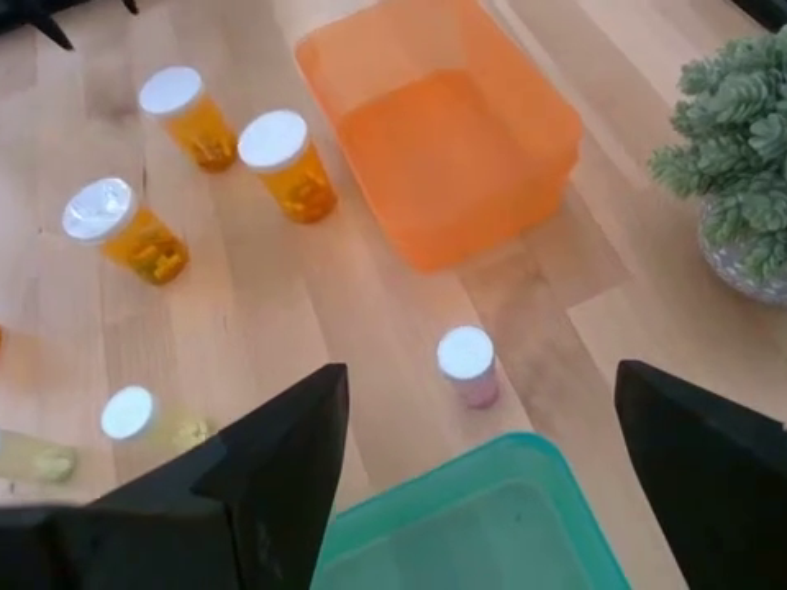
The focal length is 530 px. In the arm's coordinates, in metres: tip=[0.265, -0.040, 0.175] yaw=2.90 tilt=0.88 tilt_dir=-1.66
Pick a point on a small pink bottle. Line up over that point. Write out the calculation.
Small pink bottle: at (466, 364)
Where the gripper would land: (525, 508)
Gap right in the picture ≈ -0.021 m
Gap up in the picture ≈ 0.056 m
Picture right, in the arm's axes = (cos(yaw), sin(yaw)) = (cos(2.90), sin(2.90)) = (-0.971, 0.239)
Picture up, in the arm's axes = (-sin(yaw), cos(yaw)) = (-0.239, -0.971)
Move = gap right × picture right + gap up × picture up = -0.021 × (-0.971, 0.239) + 0.056 × (-0.239, -0.971) = (0.007, -0.059) m
Target = tip + move = (0.265, -0.040) + (0.007, -0.059) = (0.272, -0.099) m
Length of the move = √(0.007² + (-0.059)²) = 0.059 m
Lined up before moving (within 0.02 m)? 0.059 ≥ 0.02, so no
